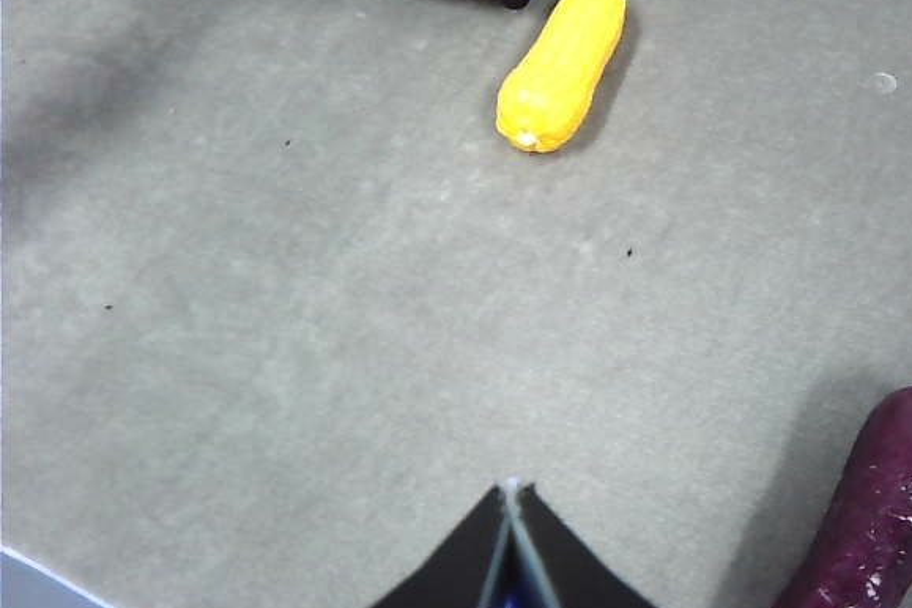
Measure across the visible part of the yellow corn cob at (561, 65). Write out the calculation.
Physical span ≈ 4.1 cm
Edge pixels: (529, 49), (598, 83)
Span in pixels = √((598 - 529)² + (83 - 49)²) = 77 px
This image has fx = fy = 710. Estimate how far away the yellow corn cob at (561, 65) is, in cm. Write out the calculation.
Distance = focal length · physical span / span in pixels = 710 · 4.1 / 77 = 37.8 cm
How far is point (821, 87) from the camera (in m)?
0.399
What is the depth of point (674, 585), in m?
0.288
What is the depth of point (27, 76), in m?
0.463
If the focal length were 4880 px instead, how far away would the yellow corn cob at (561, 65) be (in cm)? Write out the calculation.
Distance = focal length · physical span / span in pixels = 4880 · 4.1 / 77 = 259.8 cm
